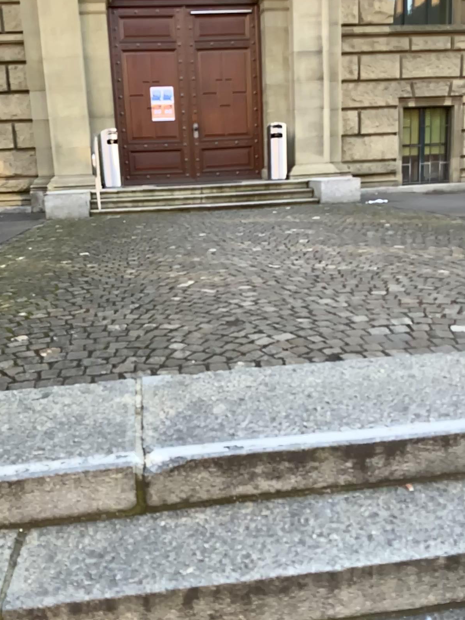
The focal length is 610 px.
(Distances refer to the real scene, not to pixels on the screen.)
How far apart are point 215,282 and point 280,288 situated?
1.58ft

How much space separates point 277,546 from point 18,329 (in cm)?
209

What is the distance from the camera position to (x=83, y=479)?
169 cm

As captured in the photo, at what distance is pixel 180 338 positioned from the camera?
2886mm

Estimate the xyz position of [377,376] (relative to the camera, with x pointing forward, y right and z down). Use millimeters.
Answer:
(2287, 532, 244)

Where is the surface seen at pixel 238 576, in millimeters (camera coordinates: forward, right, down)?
(1449, 15, 620)

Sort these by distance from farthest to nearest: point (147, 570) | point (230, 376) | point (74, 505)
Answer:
point (230, 376)
point (74, 505)
point (147, 570)

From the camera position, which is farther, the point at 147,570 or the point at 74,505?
the point at 74,505

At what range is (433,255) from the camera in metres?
4.53

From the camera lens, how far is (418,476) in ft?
5.94

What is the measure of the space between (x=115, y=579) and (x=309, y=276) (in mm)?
2906

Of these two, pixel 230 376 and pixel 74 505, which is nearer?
pixel 74 505

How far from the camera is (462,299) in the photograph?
332cm

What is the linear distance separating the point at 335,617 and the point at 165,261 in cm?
362

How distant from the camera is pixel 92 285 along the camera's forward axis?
4181 mm

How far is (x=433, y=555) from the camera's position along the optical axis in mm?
1507

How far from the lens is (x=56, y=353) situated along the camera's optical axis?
2.73m

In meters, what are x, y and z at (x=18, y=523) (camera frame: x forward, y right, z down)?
(1.66, -0.58, 0.57)

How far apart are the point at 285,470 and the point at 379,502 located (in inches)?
10.6

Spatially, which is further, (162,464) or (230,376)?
(230,376)

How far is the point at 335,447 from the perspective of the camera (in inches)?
70.4

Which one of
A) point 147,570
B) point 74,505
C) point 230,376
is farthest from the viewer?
point 230,376

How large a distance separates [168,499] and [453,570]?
2.46ft
